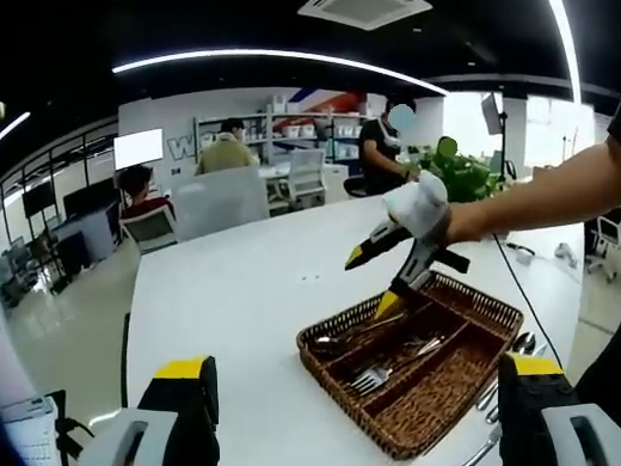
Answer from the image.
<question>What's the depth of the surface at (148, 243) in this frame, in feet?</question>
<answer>Depth: 5.5 feet.</answer>
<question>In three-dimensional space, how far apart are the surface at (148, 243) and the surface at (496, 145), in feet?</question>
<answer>~19.1 feet</answer>
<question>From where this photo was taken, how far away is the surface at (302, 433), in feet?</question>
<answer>The surface at (302, 433) sits about 0.8 feet away.</answer>
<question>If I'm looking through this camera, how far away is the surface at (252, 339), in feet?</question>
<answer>The surface at (252, 339) sits about 1.4 feet away.</answer>
